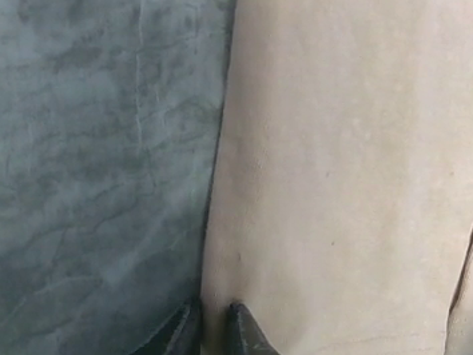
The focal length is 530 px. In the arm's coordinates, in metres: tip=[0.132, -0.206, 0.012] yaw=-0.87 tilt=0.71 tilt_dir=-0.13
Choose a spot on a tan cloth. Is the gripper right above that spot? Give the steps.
Tan cloth: pixel (378, 42)
Where the gripper would land: (205, 307)
Error right in the picture ≈ 0.054 m
Error up in the picture ≈ 0.072 m
Picture right, in the arm's axes = (cos(yaw), sin(yaw)) = (cos(-0.87), sin(-0.87)) = (0.645, -0.764)
Picture up, in the arm's axes = (-sin(yaw), cos(yaw)) = (0.764, 0.645)
Move = error right × picture right + error up × picture up = 0.054 × (0.645, -0.764) + 0.072 × (0.764, 0.645) = (0.090, 0.005) m
New position = tip + move = (0.132, -0.206) + (0.090, 0.005) = (0.222, -0.201) m
Length of the move = √(0.090² + 0.005²) = 0.090 m
Lined up (within 0.02 m)? 0.090 ≥ 0.02, so no
